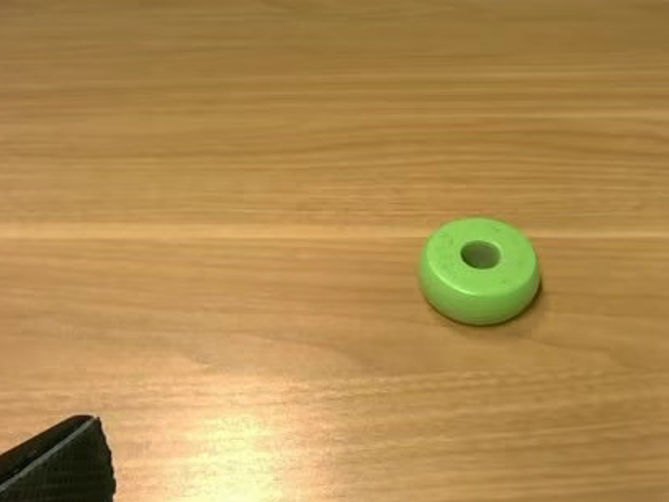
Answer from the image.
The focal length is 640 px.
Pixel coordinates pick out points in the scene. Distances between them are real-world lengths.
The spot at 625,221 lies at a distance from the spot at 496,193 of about 7 centimetres.
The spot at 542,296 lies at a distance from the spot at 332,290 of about 9 centimetres.
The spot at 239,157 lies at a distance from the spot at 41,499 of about 30 centimetres.
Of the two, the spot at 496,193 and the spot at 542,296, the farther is the spot at 496,193.
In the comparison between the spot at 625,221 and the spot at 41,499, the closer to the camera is the spot at 41,499.
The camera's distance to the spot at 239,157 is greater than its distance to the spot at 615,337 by 11 centimetres.
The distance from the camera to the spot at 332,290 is 29 centimetres.
